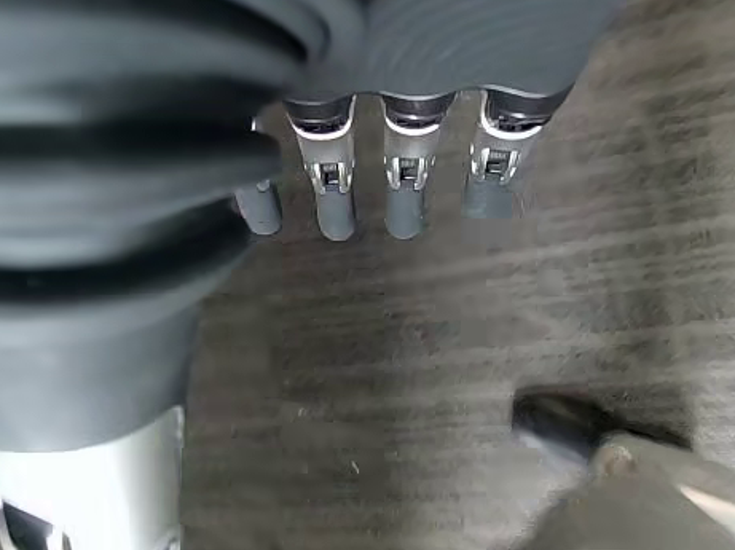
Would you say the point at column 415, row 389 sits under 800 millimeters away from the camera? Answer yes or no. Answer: Yes
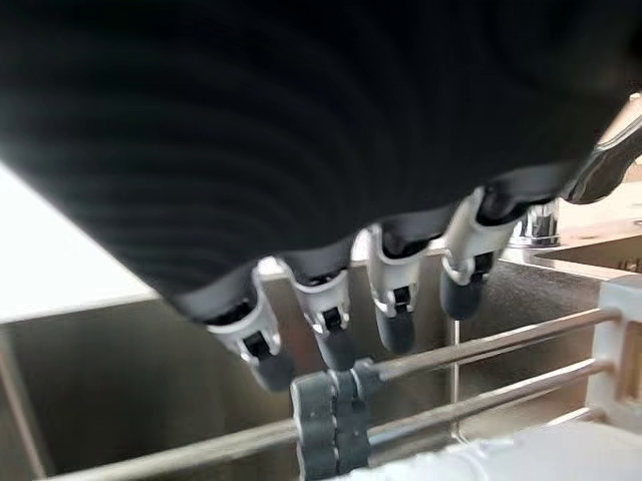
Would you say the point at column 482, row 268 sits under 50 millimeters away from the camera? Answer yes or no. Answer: No
